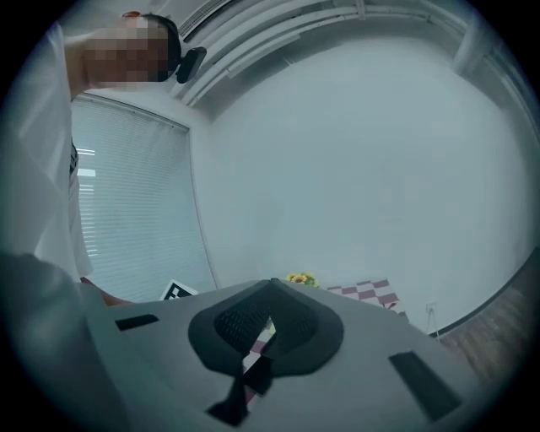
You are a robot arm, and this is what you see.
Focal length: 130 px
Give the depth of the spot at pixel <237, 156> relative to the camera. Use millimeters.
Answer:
1015 millimeters
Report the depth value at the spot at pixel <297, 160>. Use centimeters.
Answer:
79.5 centimeters
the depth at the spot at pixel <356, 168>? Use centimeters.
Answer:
63.8 centimeters
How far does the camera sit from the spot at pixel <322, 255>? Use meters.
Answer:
0.725 meters
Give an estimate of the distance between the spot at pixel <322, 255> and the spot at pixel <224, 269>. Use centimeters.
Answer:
75.4 centimeters
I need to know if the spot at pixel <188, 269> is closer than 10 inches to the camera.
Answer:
no
